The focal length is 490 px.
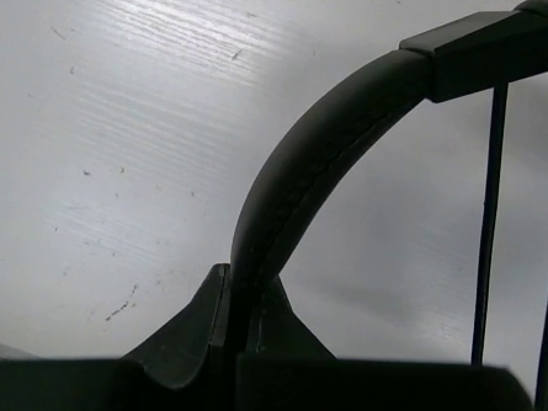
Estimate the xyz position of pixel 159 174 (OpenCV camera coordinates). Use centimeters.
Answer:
(-7.9, -2.2, 33.6)

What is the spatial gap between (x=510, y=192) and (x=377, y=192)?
92 millimetres

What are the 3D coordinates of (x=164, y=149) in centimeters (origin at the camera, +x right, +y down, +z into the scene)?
(-7.5, -3.8, 33.1)

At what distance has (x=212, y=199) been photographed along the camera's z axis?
340 mm

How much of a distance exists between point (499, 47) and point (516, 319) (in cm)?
31.6

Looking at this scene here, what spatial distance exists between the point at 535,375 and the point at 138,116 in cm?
35.8

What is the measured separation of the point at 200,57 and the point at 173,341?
0.851ft

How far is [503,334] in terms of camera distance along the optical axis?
1.195 ft

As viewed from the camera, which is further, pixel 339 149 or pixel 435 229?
pixel 435 229

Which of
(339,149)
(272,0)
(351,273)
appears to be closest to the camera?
(339,149)

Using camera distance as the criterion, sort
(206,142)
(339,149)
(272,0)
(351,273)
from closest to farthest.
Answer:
(339,149) < (272,0) < (206,142) < (351,273)

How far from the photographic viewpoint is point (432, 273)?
1.156ft

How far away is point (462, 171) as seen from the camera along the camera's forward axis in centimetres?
33.2

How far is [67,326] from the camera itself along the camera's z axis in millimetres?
370

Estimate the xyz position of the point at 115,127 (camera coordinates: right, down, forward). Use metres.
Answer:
(-0.108, -0.053, 0.328)

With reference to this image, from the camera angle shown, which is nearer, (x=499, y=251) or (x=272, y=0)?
(x=272, y=0)

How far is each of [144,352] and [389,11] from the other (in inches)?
11.16

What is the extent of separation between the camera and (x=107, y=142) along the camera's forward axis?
0.33 metres

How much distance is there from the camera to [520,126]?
1.060 ft

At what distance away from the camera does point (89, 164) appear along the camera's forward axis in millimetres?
335

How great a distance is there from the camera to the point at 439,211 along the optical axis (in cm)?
34.0

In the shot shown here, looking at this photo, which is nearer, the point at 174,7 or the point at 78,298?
the point at 174,7
